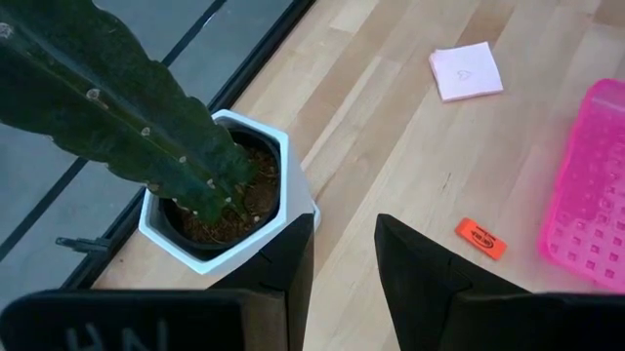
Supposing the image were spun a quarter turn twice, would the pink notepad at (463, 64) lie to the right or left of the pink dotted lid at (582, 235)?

Right.

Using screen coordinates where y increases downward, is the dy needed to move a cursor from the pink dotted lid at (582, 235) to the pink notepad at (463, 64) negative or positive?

Negative.

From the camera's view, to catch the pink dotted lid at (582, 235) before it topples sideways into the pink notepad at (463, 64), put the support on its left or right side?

Left.

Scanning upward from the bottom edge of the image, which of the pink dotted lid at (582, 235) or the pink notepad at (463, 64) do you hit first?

The pink dotted lid.

